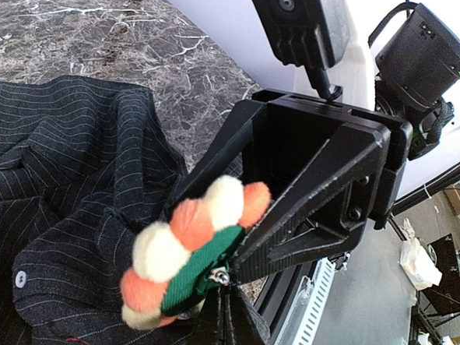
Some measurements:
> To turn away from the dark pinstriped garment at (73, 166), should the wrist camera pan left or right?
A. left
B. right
B
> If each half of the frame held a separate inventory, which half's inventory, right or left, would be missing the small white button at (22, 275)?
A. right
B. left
A
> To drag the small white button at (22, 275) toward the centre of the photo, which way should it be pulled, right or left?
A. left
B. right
B
